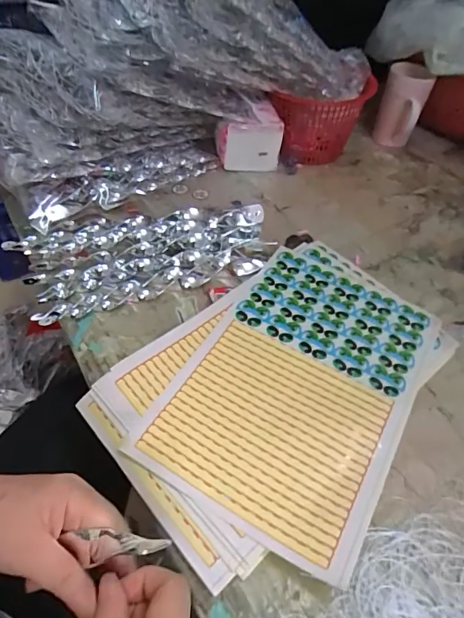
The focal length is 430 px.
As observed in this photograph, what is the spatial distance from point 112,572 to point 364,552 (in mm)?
210

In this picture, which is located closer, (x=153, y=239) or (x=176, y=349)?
(x=176, y=349)

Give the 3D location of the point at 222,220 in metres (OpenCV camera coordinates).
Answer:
(-0.013, -0.116, 0.561)

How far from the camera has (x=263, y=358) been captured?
0.463 m

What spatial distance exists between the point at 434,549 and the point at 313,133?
61.2 centimetres

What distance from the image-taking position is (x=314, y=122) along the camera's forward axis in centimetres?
70.7

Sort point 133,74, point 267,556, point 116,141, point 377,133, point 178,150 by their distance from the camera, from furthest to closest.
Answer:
1. point 377,133
2. point 178,150
3. point 116,141
4. point 133,74
5. point 267,556

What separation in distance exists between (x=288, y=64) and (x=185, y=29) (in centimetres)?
17.0

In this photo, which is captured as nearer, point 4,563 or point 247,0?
point 4,563

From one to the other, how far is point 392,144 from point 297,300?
516 mm

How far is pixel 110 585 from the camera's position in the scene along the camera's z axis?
0.248 meters

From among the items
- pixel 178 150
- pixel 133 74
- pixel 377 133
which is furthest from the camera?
pixel 377 133

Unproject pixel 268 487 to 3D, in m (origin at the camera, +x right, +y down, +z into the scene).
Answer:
(0.032, 0.158, 0.378)

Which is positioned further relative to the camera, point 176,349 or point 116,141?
point 116,141

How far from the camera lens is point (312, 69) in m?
0.628

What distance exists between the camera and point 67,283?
20.62 inches

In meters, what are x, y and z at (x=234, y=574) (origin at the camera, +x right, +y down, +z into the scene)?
(0.002, 0.207, 0.333)

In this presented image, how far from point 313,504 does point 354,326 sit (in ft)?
0.690

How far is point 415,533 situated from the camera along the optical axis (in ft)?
1.192

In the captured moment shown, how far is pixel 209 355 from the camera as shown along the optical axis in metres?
0.463

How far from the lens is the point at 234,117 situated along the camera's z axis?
66.3 cm

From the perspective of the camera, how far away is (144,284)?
0.536m

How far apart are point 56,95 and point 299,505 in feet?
1.773
